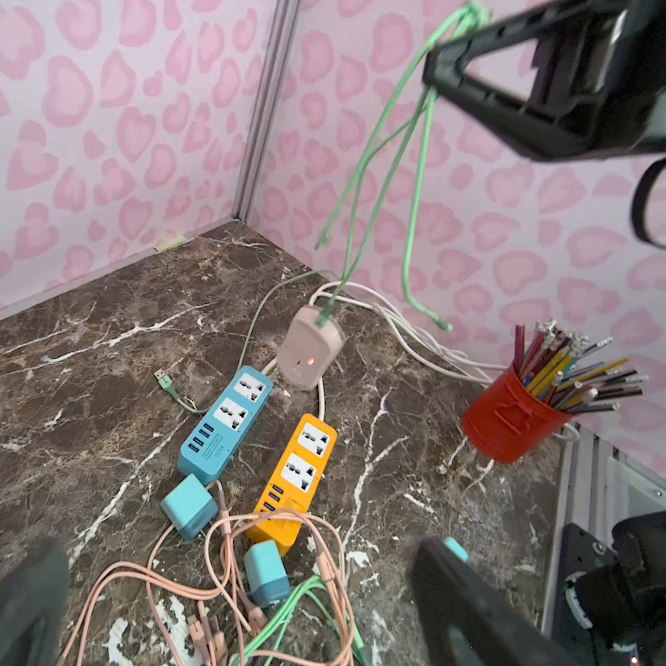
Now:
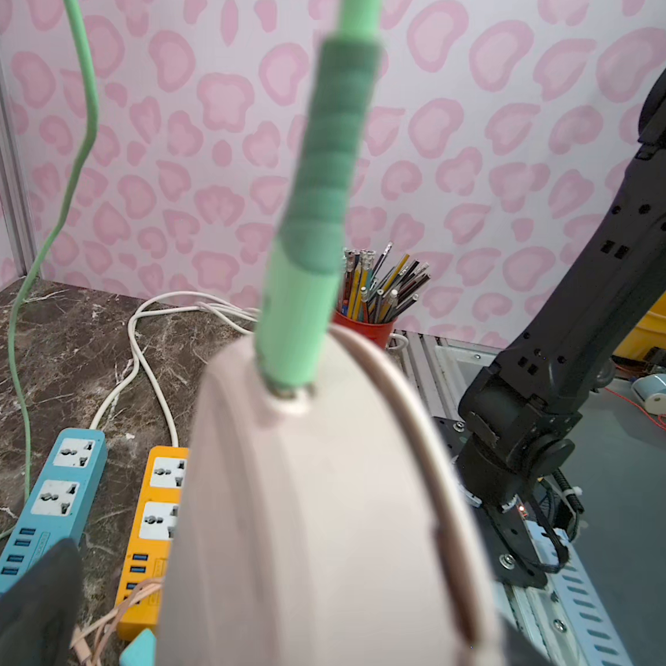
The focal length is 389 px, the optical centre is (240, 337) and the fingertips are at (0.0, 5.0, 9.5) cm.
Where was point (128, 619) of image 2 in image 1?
[261, 527]
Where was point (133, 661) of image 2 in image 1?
[260, 556]
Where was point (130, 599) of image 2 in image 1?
[265, 514]
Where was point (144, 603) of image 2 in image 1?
[274, 523]
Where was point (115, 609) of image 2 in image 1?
[253, 515]
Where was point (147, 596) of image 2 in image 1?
[277, 519]
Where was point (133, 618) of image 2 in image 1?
[264, 528]
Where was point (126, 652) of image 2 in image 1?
[255, 547]
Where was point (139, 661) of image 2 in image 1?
[266, 558]
